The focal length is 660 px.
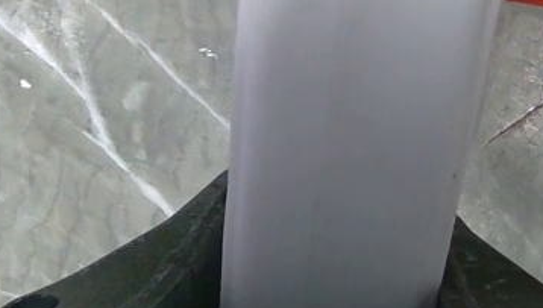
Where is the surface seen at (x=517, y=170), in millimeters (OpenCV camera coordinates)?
(63, 4, 162)

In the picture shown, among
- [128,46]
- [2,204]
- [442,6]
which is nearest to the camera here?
[442,6]

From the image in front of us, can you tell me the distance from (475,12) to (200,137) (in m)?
0.11

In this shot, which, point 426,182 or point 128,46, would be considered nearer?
point 426,182

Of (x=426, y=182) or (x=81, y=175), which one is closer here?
(x=426, y=182)

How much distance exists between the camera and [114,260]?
0.327 ft

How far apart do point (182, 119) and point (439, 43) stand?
0.11 metres

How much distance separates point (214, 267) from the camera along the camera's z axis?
0.360 ft

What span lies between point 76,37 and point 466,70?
0.391ft

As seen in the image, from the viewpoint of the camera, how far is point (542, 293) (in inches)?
3.21

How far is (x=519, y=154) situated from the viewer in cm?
16.0

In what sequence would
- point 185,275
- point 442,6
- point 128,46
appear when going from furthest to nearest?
point 128,46 → point 185,275 → point 442,6

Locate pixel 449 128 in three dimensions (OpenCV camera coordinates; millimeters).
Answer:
(23, -3, 81)

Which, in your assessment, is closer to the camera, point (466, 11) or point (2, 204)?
point (466, 11)

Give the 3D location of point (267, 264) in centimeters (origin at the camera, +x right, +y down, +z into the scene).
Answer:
(0.0, 1.5, 8.9)

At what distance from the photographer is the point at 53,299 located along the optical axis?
84 millimetres

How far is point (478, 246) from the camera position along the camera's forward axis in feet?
0.32

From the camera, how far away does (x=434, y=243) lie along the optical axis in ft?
0.29

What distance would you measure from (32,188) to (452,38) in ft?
0.48

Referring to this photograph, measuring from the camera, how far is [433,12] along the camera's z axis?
2.96 inches

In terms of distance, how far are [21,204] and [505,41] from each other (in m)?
0.14

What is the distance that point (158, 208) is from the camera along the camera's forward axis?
0.19 meters
